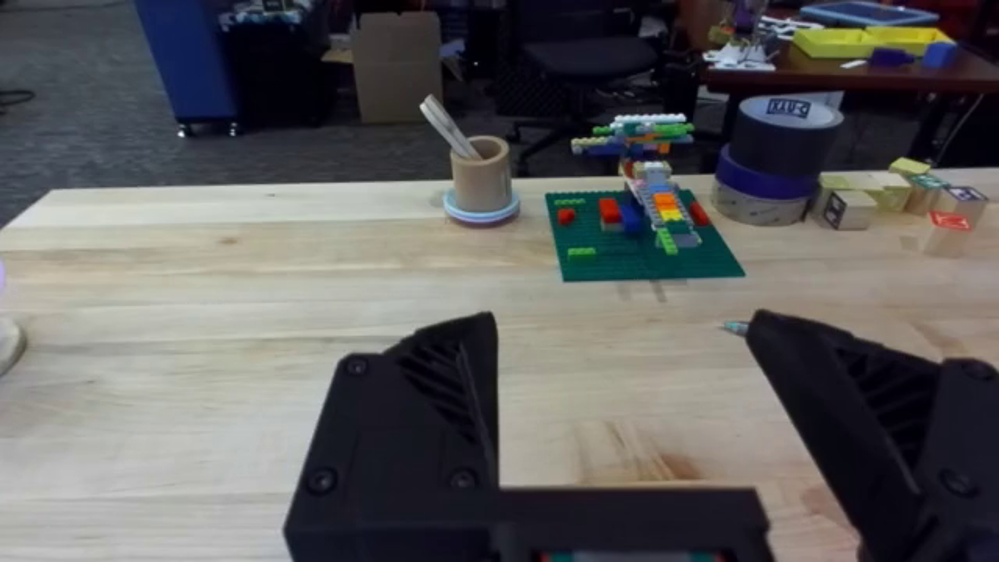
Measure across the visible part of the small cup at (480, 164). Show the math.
Physical size ≈ 7.7 cm
Edge pixels: (477, 136), (485, 211)
Size in pixels = √((485 - 477)² + (211 - 136)²) = 75 px
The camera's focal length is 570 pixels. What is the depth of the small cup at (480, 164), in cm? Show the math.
Distance from the camera = focal length · physical size / size in pixels = 570 · 7.7 / 75 = 58.5 cm
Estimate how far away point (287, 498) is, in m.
0.332
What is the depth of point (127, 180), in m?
2.723
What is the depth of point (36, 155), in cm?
297.9
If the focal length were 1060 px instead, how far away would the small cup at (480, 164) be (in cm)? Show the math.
Distance from the camera = focal length · physical size / size in pixels = 1060 · 7.7 / 75 = 108.8 cm
